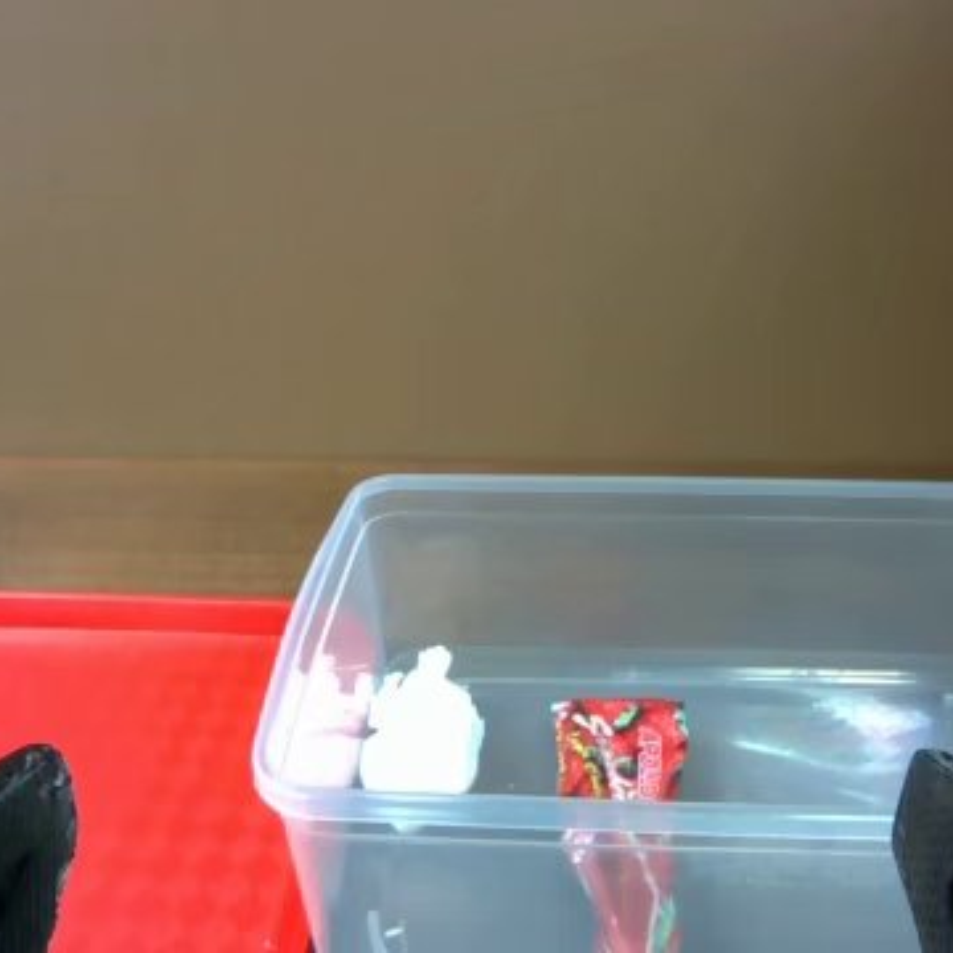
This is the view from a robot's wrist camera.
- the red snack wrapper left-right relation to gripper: right
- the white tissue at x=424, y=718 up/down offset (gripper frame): down 15.2 centimetres
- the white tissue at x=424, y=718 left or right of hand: left
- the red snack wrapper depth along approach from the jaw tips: 20.7 centimetres
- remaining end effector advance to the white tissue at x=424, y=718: 19.0 centimetres
